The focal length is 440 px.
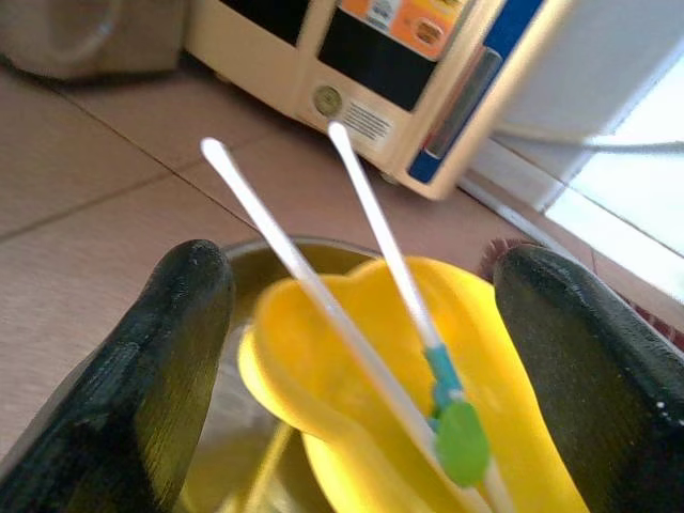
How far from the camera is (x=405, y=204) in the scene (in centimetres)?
32.1

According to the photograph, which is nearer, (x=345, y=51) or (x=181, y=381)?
(x=181, y=381)

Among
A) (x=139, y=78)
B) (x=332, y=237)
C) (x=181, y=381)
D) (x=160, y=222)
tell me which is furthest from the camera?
(x=139, y=78)

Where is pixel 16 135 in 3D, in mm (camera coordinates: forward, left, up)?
(209, 161, 61)

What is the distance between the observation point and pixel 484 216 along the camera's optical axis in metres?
0.37

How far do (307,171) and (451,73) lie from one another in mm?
111

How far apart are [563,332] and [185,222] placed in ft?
0.61

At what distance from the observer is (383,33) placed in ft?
0.82

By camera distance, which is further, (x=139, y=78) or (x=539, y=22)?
(x=139, y=78)

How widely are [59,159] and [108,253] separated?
0.07m

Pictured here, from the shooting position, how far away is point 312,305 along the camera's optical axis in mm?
135

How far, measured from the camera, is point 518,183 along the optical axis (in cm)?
42.7

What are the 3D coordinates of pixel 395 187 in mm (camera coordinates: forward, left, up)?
(332, -40, 56)

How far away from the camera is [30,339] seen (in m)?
0.14

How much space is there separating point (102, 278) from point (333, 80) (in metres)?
0.18

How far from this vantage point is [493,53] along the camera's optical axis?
9.38 inches

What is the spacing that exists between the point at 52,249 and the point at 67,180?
4.7 centimetres

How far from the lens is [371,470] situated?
4.55 inches

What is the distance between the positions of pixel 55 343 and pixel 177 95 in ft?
0.68

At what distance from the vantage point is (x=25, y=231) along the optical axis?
0.17m

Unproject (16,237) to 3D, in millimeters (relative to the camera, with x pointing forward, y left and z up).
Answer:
(170, 131, 9)

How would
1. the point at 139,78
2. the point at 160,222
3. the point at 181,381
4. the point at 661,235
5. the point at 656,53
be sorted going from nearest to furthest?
the point at 181,381
the point at 160,222
the point at 139,78
the point at 656,53
the point at 661,235

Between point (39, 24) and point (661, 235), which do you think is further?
point (661, 235)
